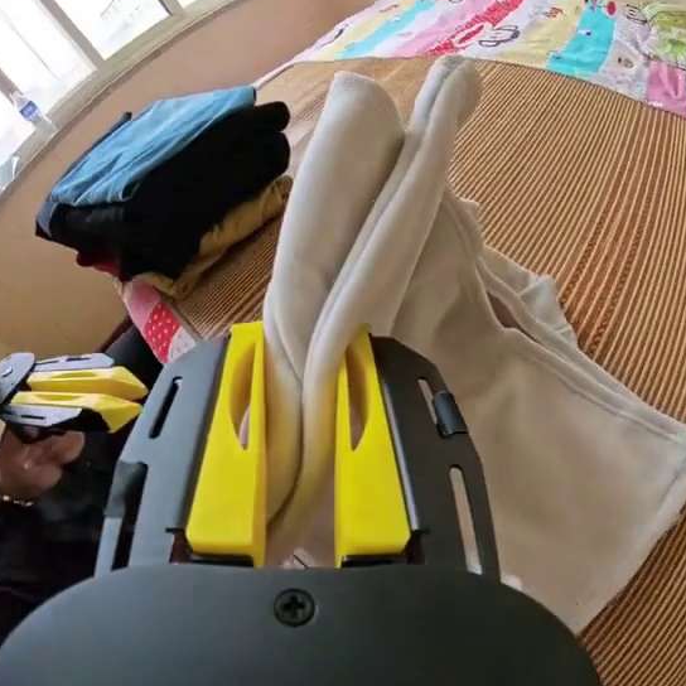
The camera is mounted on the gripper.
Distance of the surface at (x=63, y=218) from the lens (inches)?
approximately 17.1in
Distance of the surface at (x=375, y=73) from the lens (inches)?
approximately 29.6in
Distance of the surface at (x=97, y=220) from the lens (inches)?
approximately 15.7in
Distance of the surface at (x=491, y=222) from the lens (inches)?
approximately 16.7in
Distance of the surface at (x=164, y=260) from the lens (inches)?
approximately 18.4in
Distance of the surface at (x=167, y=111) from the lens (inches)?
approximately 18.8in
